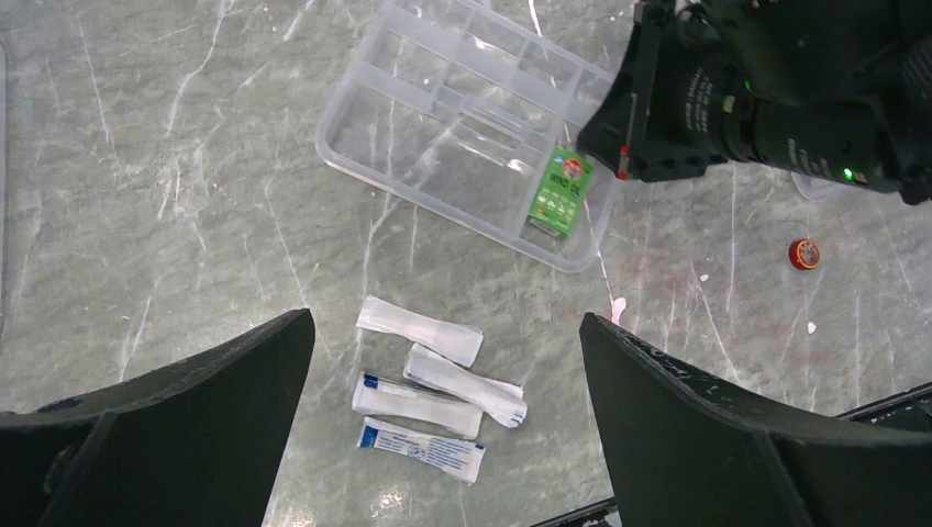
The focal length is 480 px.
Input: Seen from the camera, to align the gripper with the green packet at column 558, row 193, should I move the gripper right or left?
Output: Right
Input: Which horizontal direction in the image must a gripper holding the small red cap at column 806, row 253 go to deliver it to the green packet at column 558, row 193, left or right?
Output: Left
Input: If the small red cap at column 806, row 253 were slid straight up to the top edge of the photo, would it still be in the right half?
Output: Yes
